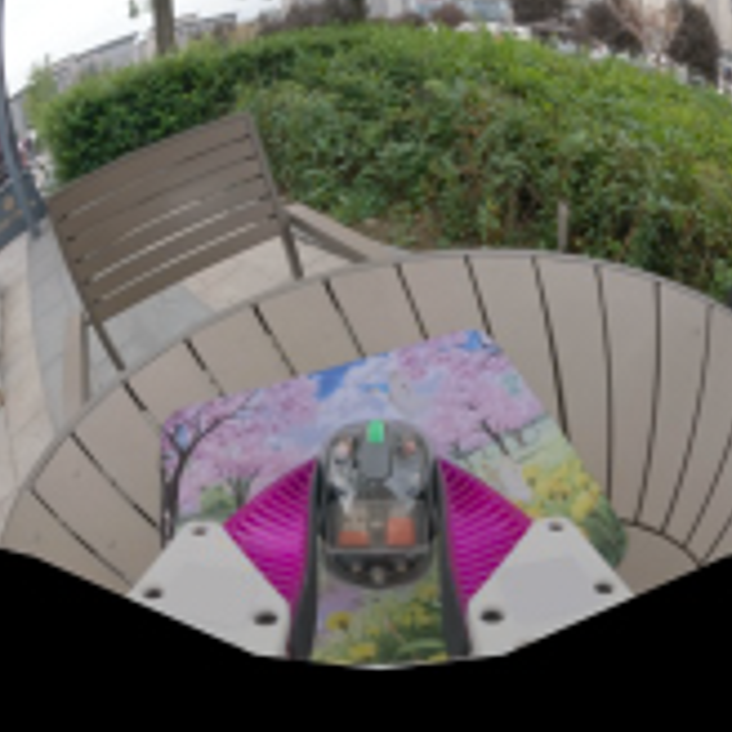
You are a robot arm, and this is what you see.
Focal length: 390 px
Which has the larger depth value, the spot at pixel (176, 198) or the spot at pixel (261, 390)?

the spot at pixel (176, 198)

Tell me how far it is between the spot at pixel (176, 198) and the spot at pixel (122, 573). Answer in centimeters.

72.9 cm

What's the range from the camera to the spot at pixel (644, 470), in centimeters?

21.3 cm

What distance separates the spot at pixel (122, 573) from the camera, in centimeters?

19.6 cm

Depth to the spot at pixel (493, 345), please. Answer in centimeters.

30.5 cm

How far back from the lens is the spot at pixel (270, 341), in centimeters?

34.1 cm

What's the z-distance of the spot at pixel (95, 256) from the camera, in centimeters?

62.9 cm

How much distance lies between the spot at pixel (493, 345) and the spot at pixel (270, 341), point to point, in centimeters?

19.2 cm

